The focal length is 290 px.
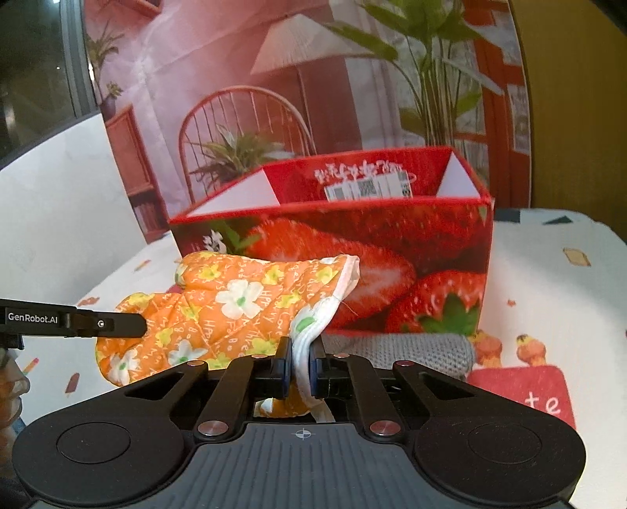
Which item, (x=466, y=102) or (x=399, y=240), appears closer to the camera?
(x=399, y=240)

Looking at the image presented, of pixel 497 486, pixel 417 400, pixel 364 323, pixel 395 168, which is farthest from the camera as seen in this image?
pixel 395 168

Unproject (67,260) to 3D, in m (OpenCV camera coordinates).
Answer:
(-0.985, -0.054, 0.962)

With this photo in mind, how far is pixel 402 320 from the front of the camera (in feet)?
0.80

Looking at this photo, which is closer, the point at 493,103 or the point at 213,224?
the point at 213,224

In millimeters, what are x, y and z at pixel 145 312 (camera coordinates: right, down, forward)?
(-112, 29, 192)

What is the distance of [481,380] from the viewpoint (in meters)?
0.19

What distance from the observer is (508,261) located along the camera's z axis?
30.1 cm

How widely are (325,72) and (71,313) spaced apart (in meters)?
0.62

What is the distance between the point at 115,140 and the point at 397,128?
89.8cm

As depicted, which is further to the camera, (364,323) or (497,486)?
(364,323)

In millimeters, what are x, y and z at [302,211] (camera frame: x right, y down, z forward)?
(2, -48, 222)

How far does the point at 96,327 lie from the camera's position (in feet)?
0.53

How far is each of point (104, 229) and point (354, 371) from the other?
4.248ft

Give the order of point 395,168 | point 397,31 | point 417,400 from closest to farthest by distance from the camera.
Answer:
point 417,400 < point 395,168 < point 397,31

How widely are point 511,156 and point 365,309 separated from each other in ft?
1.71

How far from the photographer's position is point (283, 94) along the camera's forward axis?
0.58 metres

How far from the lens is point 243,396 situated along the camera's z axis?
70 millimetres

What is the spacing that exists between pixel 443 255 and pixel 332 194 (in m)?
0.27

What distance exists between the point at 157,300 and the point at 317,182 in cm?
31.5

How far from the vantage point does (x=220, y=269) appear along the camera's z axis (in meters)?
0.20

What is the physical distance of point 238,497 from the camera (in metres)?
0.04

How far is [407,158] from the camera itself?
363 millimetres
